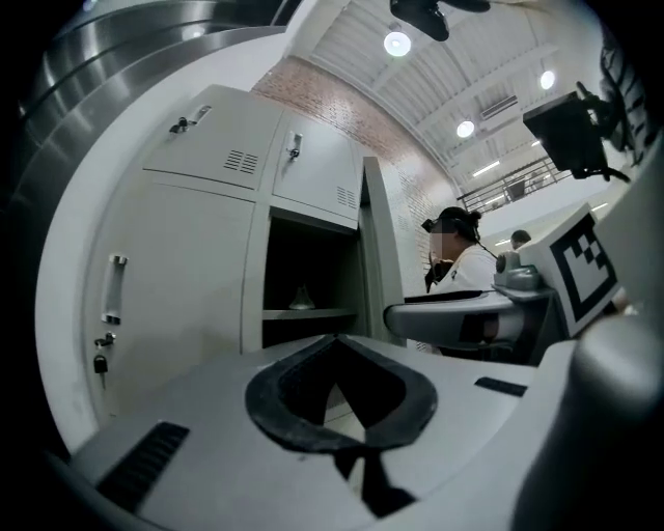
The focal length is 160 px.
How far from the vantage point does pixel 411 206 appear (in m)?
1.638

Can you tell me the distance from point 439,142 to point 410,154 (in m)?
2.392

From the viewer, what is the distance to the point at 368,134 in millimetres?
1582

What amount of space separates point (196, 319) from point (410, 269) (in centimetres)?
60.3

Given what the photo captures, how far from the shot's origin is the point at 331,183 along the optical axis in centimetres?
42.4

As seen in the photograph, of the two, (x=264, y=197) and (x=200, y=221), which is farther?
(x=264, y=197)

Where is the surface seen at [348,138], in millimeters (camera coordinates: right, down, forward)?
(65, -532, 553)

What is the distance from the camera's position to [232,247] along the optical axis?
247 millimetres

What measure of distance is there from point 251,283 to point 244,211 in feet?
0.466

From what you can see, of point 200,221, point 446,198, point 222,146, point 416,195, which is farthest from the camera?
point 446,198

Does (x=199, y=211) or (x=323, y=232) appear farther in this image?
(x=323, y=232)

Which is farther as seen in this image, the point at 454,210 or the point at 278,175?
the point at 454,210

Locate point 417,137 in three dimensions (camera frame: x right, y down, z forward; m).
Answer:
(2.216, -3.324, 3.118)

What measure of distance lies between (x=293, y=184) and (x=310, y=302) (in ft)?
1.207

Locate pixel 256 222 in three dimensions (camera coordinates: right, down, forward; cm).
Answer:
(-14.7, -8.2, 28.1)

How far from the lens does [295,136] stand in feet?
1.292

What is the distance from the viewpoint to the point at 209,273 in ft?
0.708

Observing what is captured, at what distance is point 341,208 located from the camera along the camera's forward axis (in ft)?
1.374

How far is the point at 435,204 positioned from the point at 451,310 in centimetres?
285.0

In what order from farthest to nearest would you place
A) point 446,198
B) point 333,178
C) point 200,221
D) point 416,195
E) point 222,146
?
point 446,198 > point 416,195 > point 333,178 > point 222,146 > point 200,221

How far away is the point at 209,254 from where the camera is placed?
8.72 inches

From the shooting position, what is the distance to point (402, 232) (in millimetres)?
565

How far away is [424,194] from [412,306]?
102.14 inches
